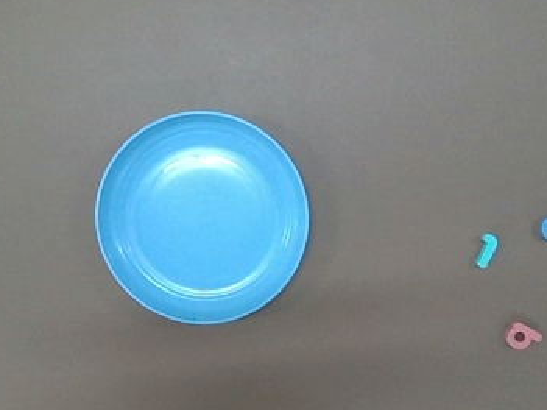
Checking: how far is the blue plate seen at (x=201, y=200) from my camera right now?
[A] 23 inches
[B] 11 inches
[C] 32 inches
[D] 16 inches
[A]

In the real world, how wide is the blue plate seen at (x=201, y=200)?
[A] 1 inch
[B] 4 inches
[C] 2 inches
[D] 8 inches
[D]

